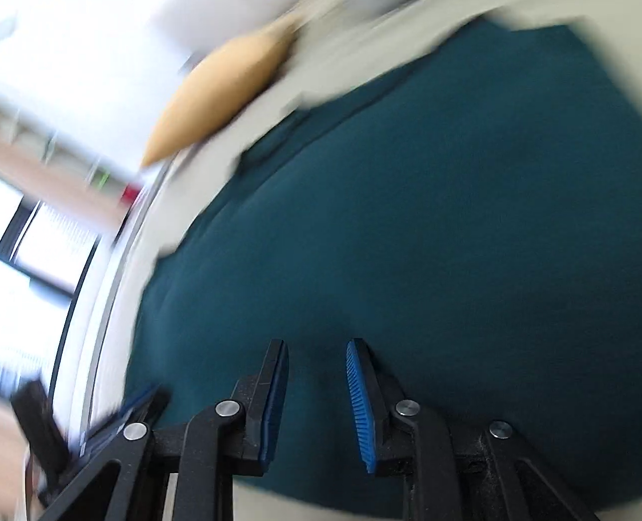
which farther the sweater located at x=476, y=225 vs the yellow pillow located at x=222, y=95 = yellow pillow
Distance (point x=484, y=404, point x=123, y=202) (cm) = 297.6
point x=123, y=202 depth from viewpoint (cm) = 234.4
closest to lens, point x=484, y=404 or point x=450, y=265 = point x=484, y=404
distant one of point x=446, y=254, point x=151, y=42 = point x=151, y=42
